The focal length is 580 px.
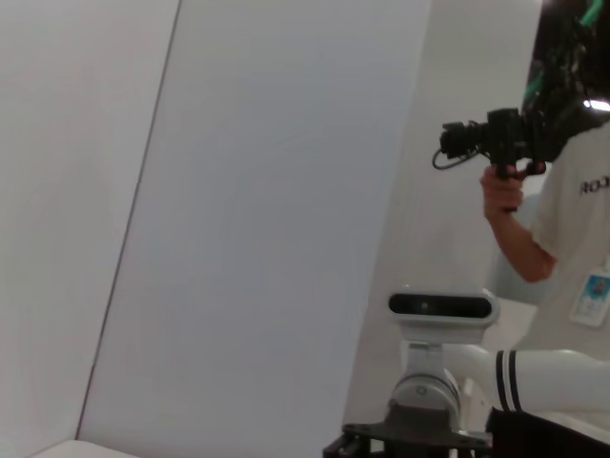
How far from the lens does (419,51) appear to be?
3.052 ft

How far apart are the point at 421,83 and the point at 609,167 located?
106.8 centimetres

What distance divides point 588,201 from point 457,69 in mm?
1073

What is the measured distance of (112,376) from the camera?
0.88 metres

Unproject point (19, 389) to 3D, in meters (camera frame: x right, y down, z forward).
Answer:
(-0.332, 0.188, 0.697)

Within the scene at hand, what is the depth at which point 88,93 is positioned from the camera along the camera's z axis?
73.6 cm

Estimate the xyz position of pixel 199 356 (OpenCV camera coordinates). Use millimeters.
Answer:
(-150, 189, 883)

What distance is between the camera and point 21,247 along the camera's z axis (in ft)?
2.15

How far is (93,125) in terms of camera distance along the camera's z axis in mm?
763

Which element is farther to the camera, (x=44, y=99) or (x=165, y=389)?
(x=165, y=389)

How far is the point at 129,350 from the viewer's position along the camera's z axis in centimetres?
88.6

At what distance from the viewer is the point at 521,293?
1799 millimetres

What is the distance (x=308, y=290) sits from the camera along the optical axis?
89.2cm

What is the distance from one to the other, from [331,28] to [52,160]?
1.606 ft

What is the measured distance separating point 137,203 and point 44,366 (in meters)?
0.28

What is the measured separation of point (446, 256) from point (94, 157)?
55.10 inches

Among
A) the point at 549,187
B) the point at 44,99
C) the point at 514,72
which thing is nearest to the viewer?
the point at 44,99

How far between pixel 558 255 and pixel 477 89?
3.439 ft

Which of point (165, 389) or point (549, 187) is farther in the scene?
point (549, 187)

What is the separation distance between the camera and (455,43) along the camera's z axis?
2007 mm

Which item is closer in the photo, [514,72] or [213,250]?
[213,250]

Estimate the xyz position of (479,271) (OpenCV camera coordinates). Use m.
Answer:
(0.595, 0.130, 1.917)

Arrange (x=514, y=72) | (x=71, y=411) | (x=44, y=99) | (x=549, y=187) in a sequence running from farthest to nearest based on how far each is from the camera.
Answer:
(x=514, y=72)
(x=549, y=187)
(x=71, y=411)
(x=44, y=99)
